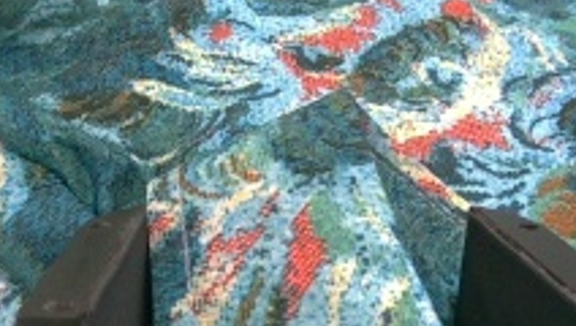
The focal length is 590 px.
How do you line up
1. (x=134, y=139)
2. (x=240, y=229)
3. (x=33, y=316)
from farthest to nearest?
(x=134, y=139), (x=240, y=229), (x=33, y=316)

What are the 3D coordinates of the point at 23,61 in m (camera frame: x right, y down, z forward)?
(-0.064, -0.024, 0.141)

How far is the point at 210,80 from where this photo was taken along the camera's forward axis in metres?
0.139

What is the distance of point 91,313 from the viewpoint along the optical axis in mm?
62

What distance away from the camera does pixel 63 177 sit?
3.85 inches

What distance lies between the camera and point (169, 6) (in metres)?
0.151

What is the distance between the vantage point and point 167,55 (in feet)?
0.469

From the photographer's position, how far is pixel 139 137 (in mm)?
120

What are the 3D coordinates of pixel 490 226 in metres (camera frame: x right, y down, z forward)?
(0.029, 0.009, 0.085)

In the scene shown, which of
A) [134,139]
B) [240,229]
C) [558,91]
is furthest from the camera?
[558,91]

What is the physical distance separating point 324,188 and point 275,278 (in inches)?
0.59

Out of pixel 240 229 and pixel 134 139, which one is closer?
pixel 240 229

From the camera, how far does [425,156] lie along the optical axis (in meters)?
0.127

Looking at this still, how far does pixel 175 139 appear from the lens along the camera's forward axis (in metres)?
0.118

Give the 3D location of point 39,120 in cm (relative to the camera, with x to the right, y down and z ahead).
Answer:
(-4.4, -0.7, 10.3)

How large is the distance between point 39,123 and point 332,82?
6.5 centimetres

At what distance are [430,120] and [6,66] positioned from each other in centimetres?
10.0

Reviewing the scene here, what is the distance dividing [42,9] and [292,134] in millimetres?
93

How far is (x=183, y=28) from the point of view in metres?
0.147

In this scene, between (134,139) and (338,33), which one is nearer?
(134,139)

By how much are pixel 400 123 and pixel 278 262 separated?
2.39 inches

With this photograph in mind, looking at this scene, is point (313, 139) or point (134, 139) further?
point (134, 139)

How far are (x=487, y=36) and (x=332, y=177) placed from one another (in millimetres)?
80
